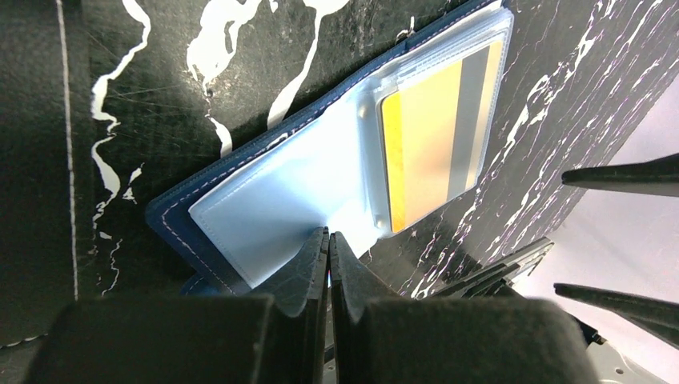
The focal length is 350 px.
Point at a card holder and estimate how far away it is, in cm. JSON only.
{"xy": [373, 155], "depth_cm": 13.5}
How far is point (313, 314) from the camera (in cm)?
7.2
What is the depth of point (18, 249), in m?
0.062
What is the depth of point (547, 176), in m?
0.375
